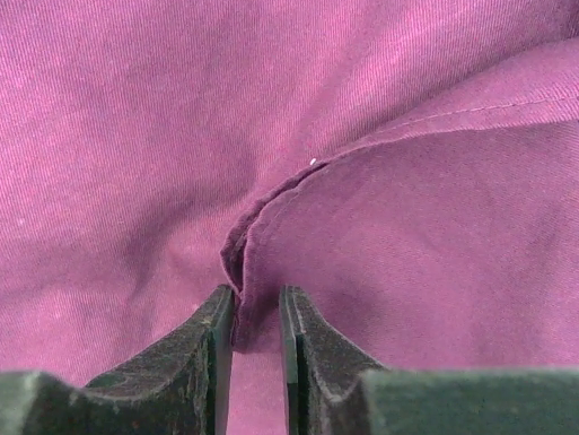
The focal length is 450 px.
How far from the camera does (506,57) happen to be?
0.124 meters

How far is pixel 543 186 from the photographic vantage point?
0.140 meters

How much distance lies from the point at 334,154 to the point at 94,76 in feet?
0.245

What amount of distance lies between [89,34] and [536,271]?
157 mm

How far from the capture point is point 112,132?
0.136 m

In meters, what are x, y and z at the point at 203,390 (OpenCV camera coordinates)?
(-0.017, 0.033, 0.083)

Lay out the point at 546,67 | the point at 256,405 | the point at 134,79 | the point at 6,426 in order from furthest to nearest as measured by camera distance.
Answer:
the point at 256,405, the point at 134,79, the point at 546,67, the point at 6,426

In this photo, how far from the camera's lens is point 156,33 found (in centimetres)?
13.1

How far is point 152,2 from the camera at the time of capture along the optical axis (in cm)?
13.0

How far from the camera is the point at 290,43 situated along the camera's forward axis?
0.136m

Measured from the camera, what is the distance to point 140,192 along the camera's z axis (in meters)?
0.139

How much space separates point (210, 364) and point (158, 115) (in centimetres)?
8.0

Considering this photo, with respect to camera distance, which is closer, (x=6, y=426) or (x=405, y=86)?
(x=6, y=426)

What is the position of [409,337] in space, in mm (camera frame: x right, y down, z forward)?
(42, 42, 155)

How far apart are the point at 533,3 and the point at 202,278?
0.405ft

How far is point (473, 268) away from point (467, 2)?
0.081 meters

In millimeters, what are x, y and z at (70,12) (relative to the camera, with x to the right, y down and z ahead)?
(-64, -59, 129)

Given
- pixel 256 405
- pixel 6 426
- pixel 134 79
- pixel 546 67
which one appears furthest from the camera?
pixel 256 405

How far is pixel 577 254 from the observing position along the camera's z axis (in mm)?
142

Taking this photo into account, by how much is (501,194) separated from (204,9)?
10.7 centimetres

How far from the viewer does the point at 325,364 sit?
8.0 cm

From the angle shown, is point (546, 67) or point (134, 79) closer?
point (546, 67)

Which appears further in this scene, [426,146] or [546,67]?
[426,146]
